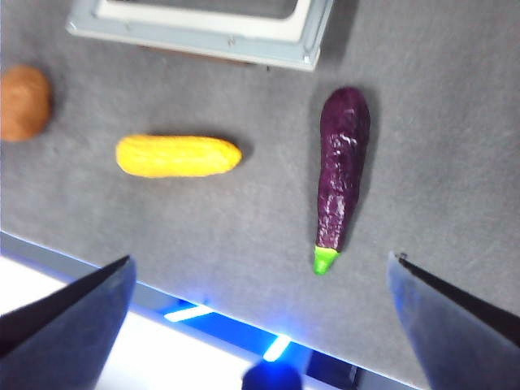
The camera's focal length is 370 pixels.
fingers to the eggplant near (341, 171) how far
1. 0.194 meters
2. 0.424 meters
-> 1.
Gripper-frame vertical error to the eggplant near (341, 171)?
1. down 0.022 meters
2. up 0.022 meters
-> 1.
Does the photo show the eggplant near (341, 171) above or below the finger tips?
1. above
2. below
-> 1.
